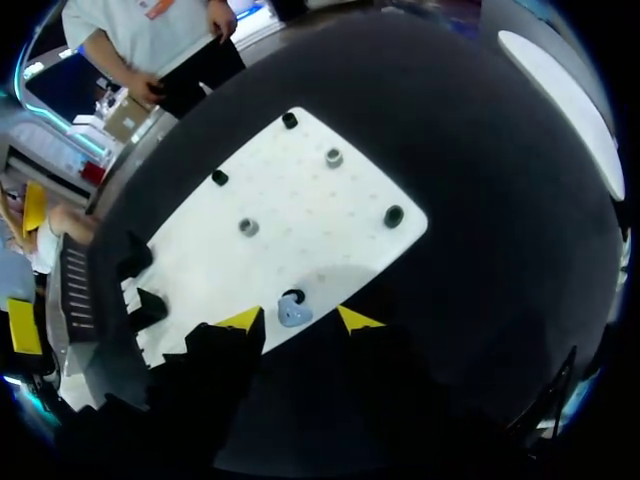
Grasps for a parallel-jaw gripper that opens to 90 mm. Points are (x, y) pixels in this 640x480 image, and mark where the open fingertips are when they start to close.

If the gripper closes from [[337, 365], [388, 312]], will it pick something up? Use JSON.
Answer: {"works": false, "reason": "misses"}

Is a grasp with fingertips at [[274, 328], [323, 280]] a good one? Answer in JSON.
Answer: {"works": true}

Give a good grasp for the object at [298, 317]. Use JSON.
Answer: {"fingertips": [[279, 327], [317, 284]]}

